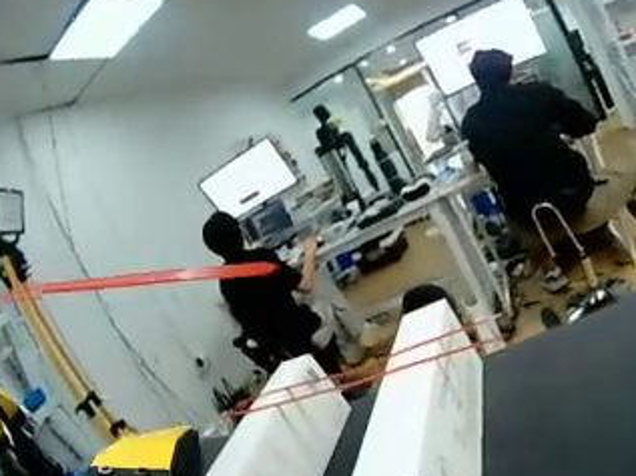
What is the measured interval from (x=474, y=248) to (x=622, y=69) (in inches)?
129.65

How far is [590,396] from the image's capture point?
338 millimetres

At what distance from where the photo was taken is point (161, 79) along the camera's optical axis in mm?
3614

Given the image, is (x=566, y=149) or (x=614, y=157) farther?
(x=614, y=157)

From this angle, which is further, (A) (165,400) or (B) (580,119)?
(A) (165,400)

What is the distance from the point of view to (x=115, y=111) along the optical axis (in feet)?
10.649

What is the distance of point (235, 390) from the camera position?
10.347 ft

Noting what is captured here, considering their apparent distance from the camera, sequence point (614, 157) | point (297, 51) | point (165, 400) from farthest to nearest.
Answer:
point (297, 51) > point (614, 157) > point (165, 400)

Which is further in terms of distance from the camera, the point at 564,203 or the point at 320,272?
the point at 320,272

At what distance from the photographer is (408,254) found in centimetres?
411.2

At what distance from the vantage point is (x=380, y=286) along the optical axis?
3.730 metres

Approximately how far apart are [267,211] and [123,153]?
1474 mm

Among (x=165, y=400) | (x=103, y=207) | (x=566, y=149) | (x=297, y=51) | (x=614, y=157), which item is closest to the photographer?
(x=566, y=149)

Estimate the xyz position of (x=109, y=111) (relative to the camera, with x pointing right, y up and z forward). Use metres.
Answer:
(-1.840, 1.042, 3.188)

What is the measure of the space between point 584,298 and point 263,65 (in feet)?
14.495

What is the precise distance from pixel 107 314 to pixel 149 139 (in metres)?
1.650

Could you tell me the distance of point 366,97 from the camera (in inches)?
221.66

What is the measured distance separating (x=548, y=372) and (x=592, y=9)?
184.48 inches

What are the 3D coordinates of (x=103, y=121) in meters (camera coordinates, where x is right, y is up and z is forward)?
(-1.835, 0.933, 3.096)

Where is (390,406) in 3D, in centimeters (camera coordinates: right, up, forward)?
(5.9, -15.1, 35.5)

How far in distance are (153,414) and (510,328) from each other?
2233 mm

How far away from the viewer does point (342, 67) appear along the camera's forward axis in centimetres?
573.5

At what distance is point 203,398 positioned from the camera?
2.860 m
